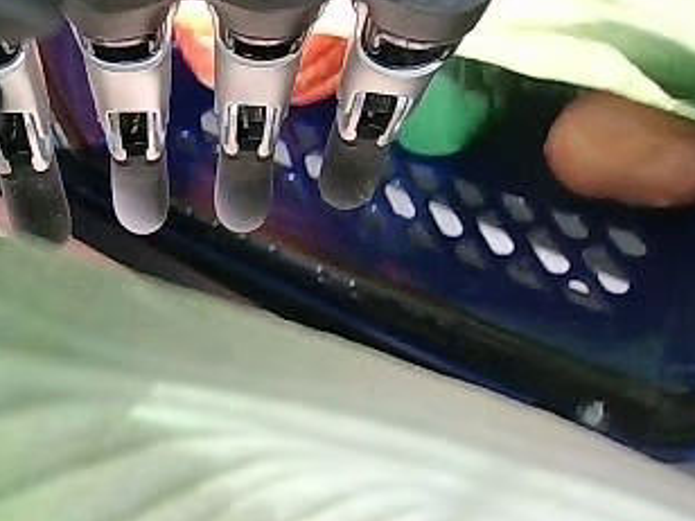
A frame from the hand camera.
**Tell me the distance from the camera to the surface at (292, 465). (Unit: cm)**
12.6 cm

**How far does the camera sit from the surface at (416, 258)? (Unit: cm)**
43.3 cm

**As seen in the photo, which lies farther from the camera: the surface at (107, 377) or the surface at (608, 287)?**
the surface at (608, 287)

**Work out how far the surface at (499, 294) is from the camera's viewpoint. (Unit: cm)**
41.6 cm

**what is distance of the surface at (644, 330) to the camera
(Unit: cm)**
39.7 cm

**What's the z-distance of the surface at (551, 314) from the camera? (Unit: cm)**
40.7 cm

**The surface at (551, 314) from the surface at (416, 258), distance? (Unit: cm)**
7.8 cm

